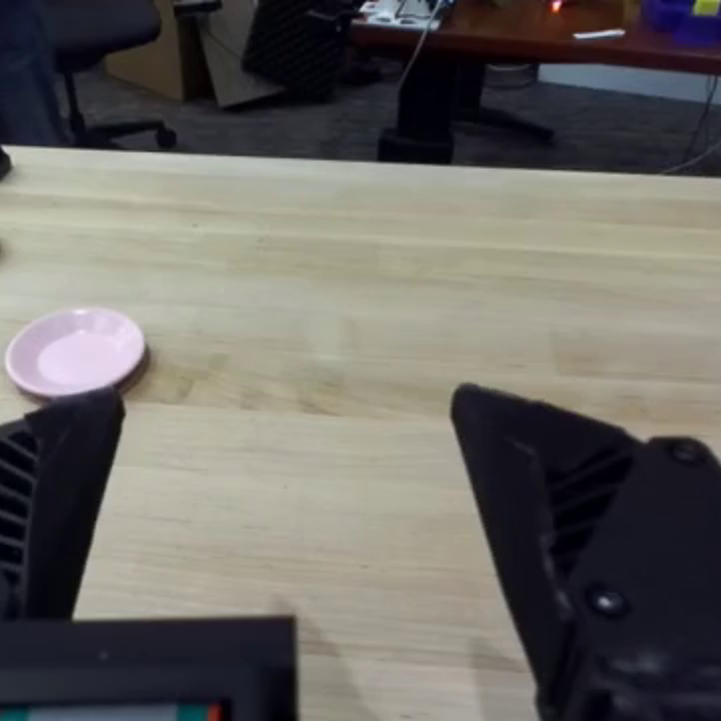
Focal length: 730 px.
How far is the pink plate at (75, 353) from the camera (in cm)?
40.4
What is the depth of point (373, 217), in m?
0.569
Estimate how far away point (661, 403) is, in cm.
40.9
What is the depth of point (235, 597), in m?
0.315
